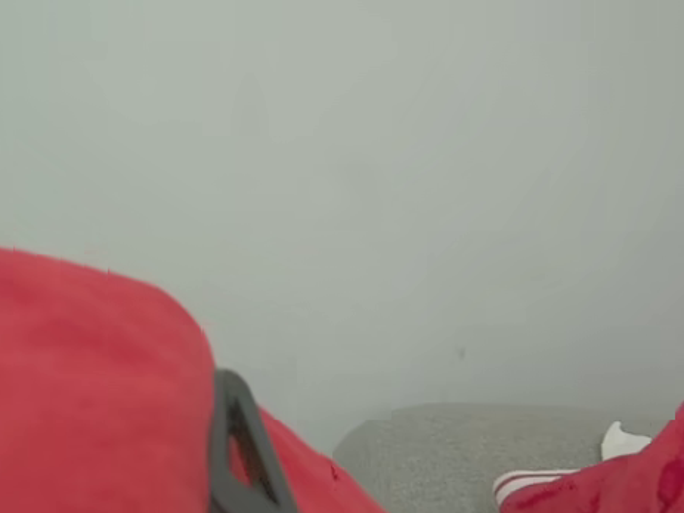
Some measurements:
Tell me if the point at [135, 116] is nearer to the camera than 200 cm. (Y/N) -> Y
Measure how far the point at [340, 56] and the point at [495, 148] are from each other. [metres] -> approx. 0.160 m
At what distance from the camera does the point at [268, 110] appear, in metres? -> approx. 0.670 m
